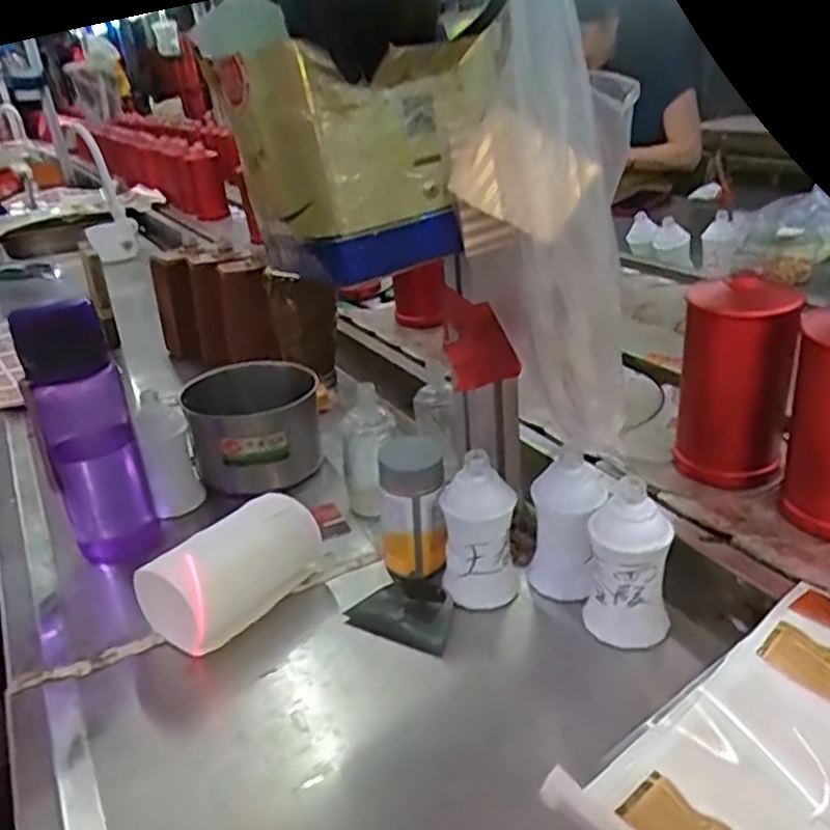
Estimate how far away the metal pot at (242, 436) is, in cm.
77.6
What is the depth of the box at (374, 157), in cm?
46.9
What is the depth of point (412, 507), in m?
0.561
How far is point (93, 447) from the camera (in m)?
0.592
